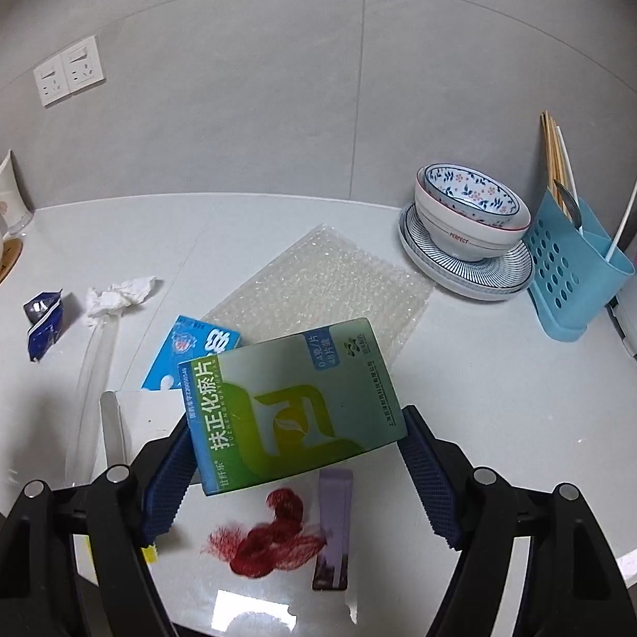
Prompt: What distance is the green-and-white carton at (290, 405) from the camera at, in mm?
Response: 103 millimeters

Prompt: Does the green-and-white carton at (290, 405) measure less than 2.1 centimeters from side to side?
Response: no

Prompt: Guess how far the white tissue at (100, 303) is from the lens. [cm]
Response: 30.5 centimeters

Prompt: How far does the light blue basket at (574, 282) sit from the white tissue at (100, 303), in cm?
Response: 53.5 centimeters

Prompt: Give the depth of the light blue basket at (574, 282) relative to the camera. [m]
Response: 0.260 meters

